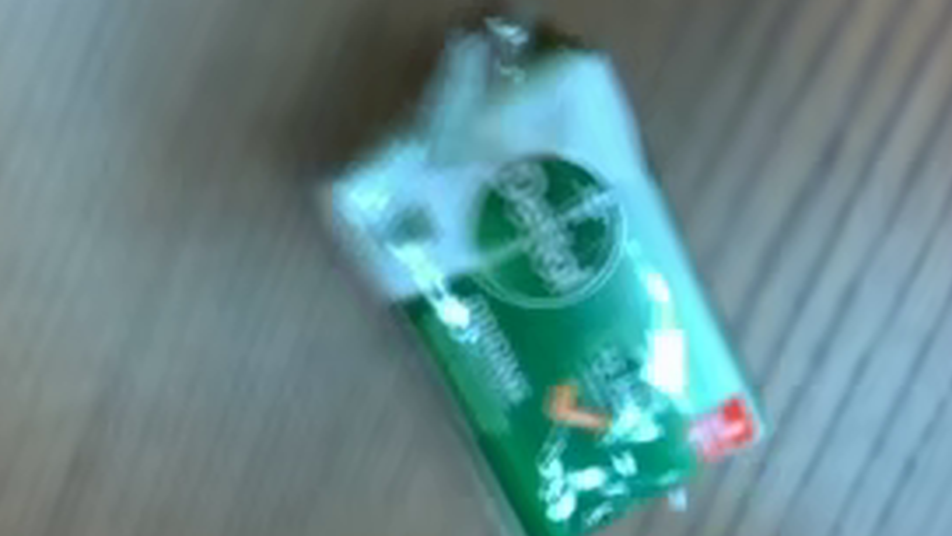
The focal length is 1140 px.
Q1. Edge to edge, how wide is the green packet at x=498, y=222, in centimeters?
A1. 5.1 cm

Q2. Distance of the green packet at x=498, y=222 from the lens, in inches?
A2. Somewhere near 8.1 in.

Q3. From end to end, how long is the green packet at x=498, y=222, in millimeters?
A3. About 95 mm.

